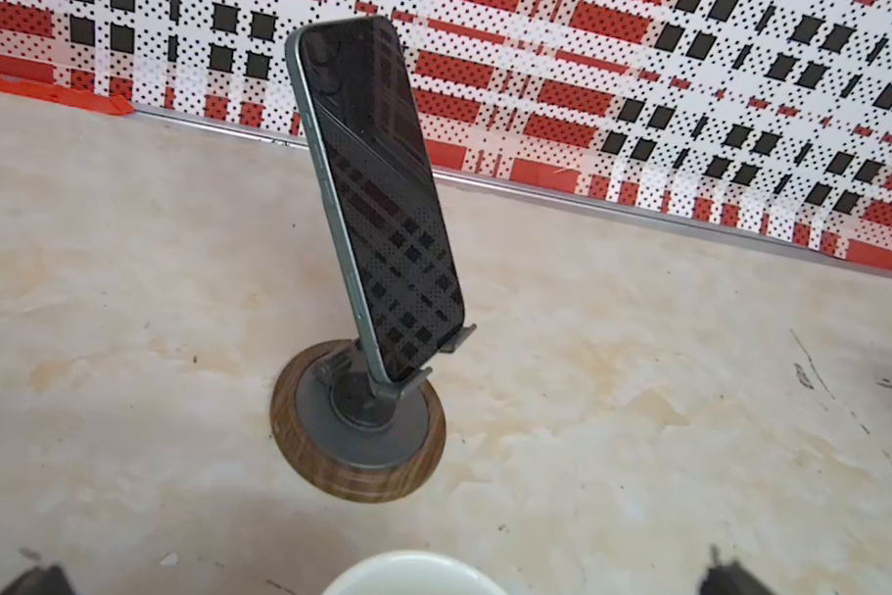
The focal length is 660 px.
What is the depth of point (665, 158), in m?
0.633
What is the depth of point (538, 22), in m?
0.549
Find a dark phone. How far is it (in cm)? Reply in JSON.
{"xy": [358, 95], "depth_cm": 28.1}
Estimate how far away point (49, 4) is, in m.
0.520
